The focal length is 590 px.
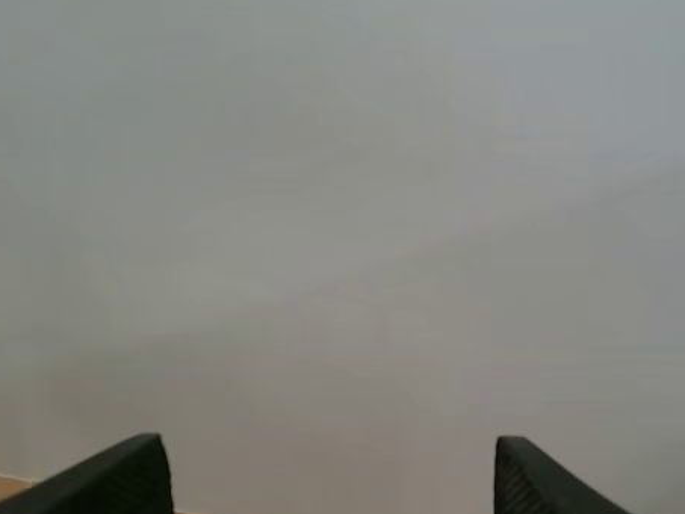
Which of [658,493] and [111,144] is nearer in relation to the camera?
[111,144]

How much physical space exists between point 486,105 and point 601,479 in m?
0.32

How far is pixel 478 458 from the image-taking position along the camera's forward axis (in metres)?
0.44

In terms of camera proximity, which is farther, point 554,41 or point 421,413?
point 421,413

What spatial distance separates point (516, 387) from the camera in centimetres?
39.0

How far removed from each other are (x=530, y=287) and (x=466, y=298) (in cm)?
3.9

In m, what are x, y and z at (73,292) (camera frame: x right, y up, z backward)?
(-0.178, -0.025, -0.406)

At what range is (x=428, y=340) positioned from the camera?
37.8 centimetres

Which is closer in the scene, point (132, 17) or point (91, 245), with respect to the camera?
point (132, 17)

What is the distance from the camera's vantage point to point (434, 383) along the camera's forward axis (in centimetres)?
39.9

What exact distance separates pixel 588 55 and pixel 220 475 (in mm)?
427

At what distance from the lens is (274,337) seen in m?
0.40

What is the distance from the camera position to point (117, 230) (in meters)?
0.37

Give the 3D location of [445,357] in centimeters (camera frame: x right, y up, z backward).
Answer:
(6.9, -6.8, -38.5)

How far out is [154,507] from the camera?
0.358 ft

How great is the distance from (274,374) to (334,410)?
0.177 feet

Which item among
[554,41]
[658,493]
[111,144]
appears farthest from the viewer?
[658,493]

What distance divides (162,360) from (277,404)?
0.289 feet

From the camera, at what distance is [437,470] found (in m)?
0.45

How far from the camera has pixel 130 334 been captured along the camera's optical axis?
16.52 inches

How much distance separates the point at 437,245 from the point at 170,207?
15.7 centimetres

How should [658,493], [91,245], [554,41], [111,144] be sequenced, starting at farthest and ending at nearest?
1. [658,493]
2. [91,245]
3. [111,144]
4. [554,41]

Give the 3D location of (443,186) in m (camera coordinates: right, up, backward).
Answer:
(0.055, 0.038, -0.316)
